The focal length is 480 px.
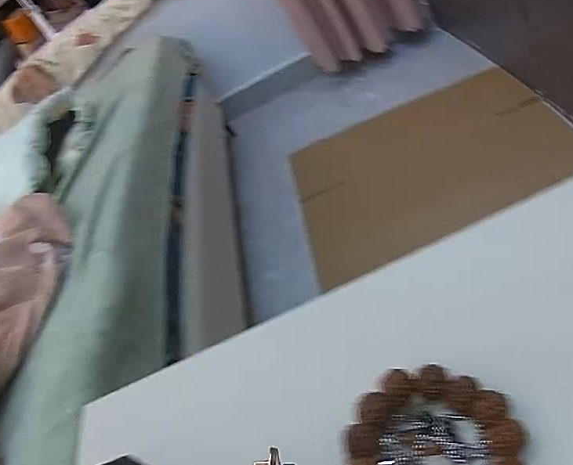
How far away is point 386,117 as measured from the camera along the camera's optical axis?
132.9cm

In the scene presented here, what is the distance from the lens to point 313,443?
24.7 centimetres

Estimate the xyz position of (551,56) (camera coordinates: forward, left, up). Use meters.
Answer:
(0.920, -0.581, 0.432)

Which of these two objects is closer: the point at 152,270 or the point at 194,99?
the point at 152,270

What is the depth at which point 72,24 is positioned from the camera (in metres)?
1.544

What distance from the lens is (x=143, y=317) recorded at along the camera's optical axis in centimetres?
54.9

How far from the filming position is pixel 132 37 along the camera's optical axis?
1558 millimetres

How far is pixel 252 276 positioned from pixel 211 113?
2.029ft

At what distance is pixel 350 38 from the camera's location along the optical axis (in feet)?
4.987

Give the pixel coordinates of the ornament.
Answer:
(271, 455)

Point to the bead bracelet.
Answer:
[361,446]

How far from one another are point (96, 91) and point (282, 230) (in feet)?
2.326

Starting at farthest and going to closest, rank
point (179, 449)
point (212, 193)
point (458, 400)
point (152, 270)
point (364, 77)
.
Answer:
point (364, 77) > point (212, 193) > point (152, 270) > point (179, 449) > point (458, 400)

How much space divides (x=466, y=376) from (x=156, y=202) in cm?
63.0

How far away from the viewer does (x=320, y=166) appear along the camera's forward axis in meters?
1.308

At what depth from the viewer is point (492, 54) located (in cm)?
126.5

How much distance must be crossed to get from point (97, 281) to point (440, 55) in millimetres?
1348

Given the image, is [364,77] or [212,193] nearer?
[212,193]

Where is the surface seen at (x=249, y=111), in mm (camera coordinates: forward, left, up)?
(1804, 134, 468)
